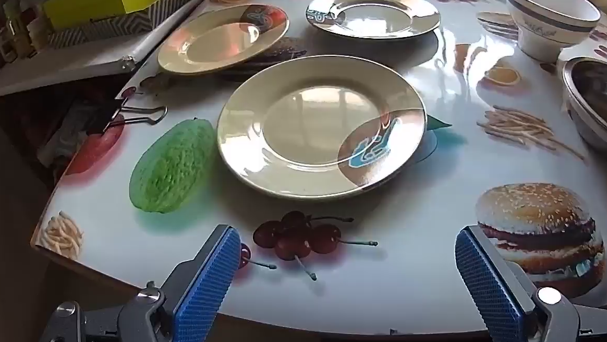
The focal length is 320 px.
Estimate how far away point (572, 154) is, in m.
0.206
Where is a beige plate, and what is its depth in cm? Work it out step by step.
Position in the image: (319, 127)
Opposite edges: (217, 133), (425, 122)
Size in pixels = √((425 − 217)² + (133 − 122)²) = 208 px
True size ≈ 14.6 cm
Distance = focal length × true size / size in pixels = 320 × 14.6 / 208 = 22.5 cm
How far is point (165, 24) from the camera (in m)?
0.418
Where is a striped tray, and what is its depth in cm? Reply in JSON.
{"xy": [143, 21], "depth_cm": 38.6}
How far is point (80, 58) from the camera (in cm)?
37.6
